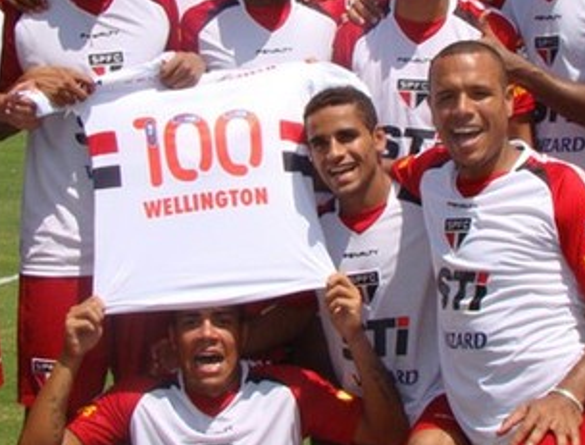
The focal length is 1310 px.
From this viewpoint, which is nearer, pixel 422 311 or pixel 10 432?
pixel 422 311

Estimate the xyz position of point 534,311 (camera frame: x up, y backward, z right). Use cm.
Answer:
(-30, -439, 81)

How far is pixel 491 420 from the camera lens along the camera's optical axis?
4430 mm

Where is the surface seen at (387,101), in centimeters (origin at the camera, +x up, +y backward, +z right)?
(49, -528, 38)

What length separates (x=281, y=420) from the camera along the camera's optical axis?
470 cm

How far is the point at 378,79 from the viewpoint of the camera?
5.29 metres

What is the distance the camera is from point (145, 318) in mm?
5287

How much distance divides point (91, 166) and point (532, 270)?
1.77 meters

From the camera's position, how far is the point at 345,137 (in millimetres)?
4755

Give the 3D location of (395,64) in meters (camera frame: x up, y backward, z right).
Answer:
(0.63, -5.25, 0.41)

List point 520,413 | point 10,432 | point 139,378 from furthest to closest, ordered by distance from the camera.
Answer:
point 10,432, point 139,378, point 520,413

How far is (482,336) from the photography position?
14.5ft

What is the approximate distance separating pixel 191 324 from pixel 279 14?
1491 mm

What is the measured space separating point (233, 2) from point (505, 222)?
175 centimetres

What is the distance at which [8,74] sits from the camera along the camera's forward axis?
5340 millimetres

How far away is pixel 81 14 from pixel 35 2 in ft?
0.61

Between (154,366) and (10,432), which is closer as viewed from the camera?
(154,366)

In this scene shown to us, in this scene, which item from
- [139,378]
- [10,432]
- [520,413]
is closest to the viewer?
[520,413]

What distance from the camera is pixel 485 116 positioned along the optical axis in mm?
4412

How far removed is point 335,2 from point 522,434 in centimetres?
250

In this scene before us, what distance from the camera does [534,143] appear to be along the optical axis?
18.0ft

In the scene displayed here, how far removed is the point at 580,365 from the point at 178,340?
146 cm
